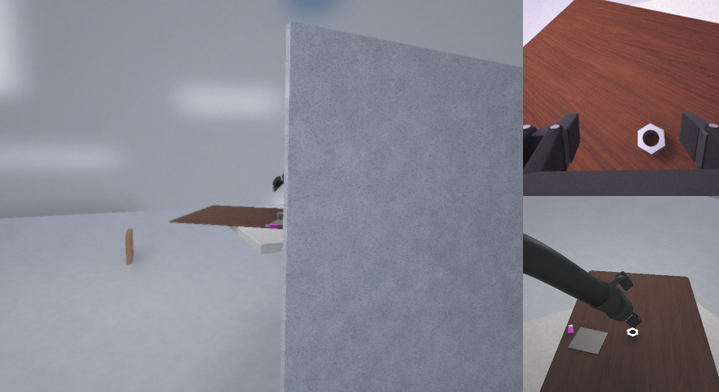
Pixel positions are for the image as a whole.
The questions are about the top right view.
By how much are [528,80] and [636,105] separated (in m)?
0.248

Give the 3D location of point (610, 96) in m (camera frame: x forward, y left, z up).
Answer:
(0.260, 0.017, 0.003)

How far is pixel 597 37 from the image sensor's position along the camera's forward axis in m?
0.340

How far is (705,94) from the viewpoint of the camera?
0.217m

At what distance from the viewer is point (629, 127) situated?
0.226 meters

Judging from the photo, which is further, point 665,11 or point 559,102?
point 665,11

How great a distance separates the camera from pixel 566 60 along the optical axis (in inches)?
13.14

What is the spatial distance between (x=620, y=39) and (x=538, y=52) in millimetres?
207

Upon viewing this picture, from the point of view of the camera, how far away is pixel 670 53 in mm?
265

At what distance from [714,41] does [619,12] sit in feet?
0.716

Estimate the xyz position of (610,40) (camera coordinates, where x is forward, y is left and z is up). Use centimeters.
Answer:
(32.3, 2.1, 11.8)

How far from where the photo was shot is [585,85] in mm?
286

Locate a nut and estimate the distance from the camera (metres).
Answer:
(645,133), 0.204 metres

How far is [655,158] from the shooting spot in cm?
19.8

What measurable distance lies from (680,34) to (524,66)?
34.6 cm

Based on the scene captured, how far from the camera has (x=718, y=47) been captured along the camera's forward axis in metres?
0.244
